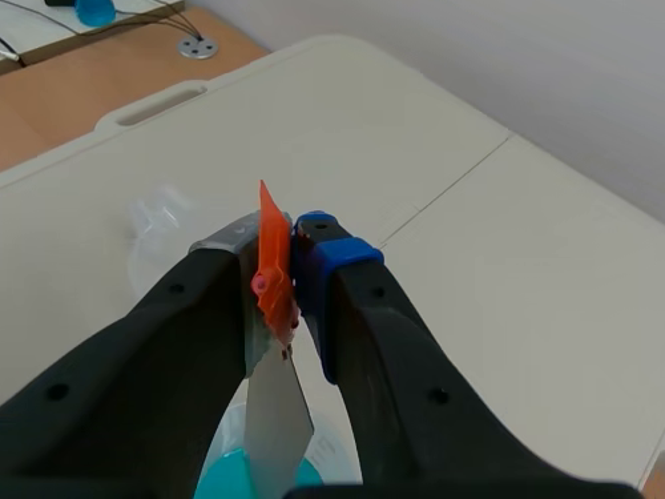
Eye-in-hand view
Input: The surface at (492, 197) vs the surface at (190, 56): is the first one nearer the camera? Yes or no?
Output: yes
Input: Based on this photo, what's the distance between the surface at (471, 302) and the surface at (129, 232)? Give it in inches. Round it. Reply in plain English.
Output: About 11 in.
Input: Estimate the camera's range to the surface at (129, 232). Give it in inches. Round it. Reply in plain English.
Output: Roughly 17 in.
